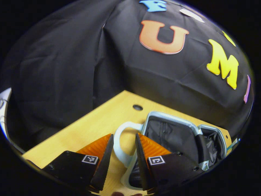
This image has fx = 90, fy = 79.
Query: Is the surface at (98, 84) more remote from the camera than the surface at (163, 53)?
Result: yes
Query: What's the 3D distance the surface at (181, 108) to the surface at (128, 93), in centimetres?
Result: 32.2
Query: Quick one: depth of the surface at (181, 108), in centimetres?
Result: 43.7
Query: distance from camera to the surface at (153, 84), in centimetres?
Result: 45.1
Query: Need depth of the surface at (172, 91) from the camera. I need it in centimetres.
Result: 42.4
